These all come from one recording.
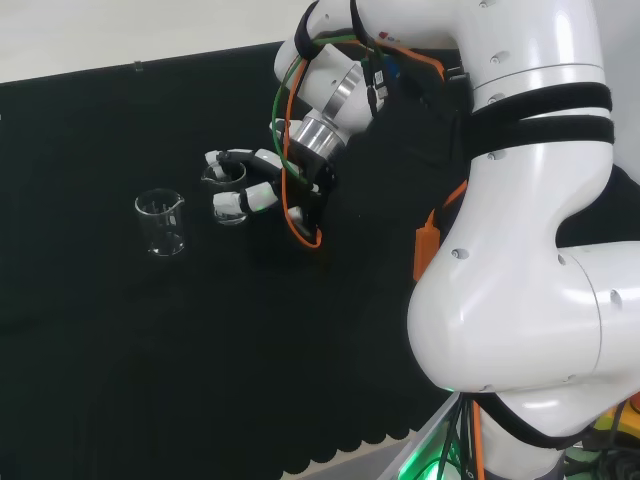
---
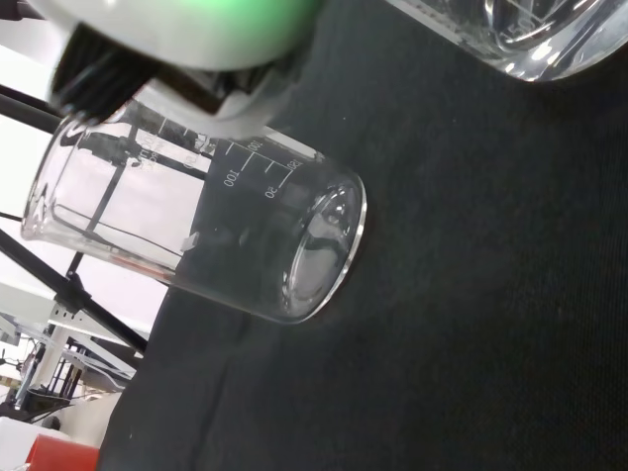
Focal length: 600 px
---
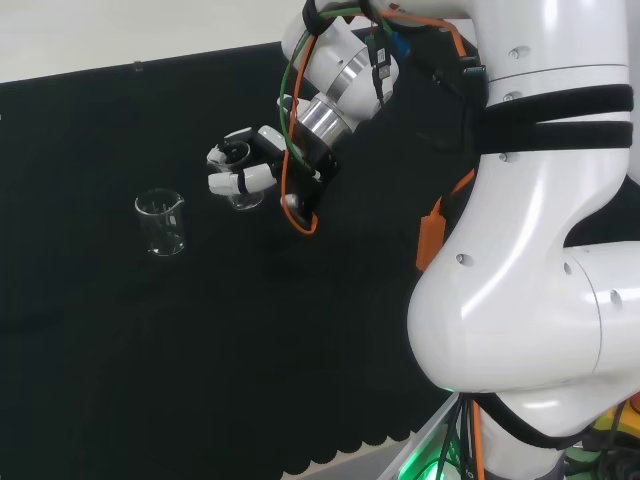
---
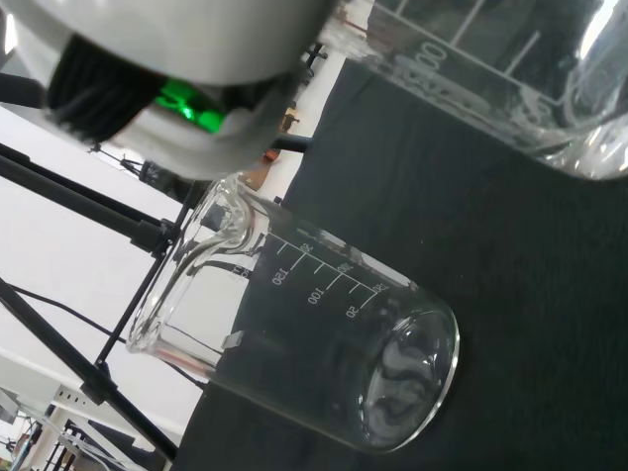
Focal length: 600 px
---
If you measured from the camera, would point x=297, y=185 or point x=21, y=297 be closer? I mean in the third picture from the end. Point x=297, y=185.
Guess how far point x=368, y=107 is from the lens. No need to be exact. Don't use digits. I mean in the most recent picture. Four hundred ninety-five millimetres.
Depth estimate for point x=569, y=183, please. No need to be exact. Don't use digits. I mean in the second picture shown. One hundred twenty-six millimetres.
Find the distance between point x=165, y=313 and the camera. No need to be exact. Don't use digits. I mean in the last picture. One hundred eighty-one millimetres.
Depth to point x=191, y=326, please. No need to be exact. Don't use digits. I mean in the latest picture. One hundred eighty-six millimetres.
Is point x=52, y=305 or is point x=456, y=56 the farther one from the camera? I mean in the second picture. Point x=52, y=305.
